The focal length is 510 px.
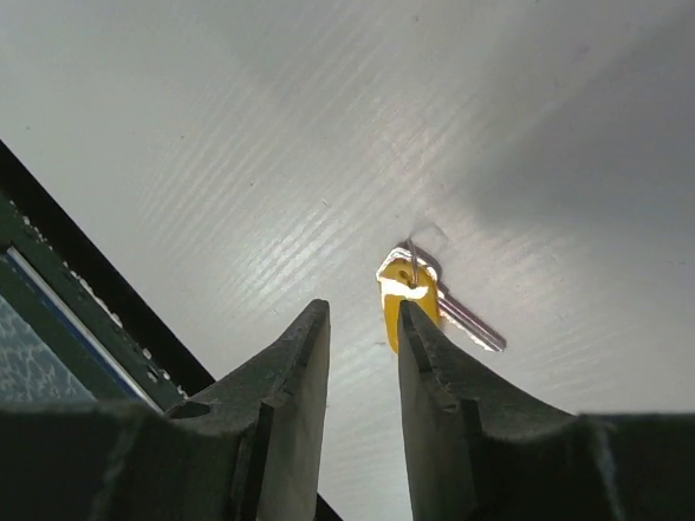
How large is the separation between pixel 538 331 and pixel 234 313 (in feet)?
0.495

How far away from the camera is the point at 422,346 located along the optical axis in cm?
10.7

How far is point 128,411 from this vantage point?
34mm

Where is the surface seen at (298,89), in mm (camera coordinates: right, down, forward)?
(-17, -58, 172)

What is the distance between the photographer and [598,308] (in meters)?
0.154

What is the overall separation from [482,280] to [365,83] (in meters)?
0.076

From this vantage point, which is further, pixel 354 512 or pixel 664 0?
pixel 354 512

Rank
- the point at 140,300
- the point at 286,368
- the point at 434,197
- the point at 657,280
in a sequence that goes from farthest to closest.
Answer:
1. the point at 140,300
2. the point at 434,197
3. the point at 657,280
4. the point at 286,368

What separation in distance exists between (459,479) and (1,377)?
0.597m

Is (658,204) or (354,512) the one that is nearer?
(658,204)

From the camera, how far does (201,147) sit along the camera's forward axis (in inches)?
8.30

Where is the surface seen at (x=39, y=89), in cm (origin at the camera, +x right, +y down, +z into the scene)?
(-15.0, -8.4, 25.1)

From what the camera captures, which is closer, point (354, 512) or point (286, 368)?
point (286, 368)

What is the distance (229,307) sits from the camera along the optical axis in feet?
0.851

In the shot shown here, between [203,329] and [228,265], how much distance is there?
58mm

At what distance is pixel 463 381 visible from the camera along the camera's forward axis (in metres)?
0.088

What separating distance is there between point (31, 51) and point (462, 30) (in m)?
0.210

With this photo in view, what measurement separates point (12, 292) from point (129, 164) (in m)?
0.218

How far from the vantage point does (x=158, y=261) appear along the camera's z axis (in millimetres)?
272

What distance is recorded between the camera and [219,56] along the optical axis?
0.183 metres

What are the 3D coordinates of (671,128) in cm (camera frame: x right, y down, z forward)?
(8.0, -3.3, 12.0)

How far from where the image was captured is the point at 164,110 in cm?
21.2

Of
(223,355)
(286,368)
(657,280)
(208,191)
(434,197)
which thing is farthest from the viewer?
(223,355)
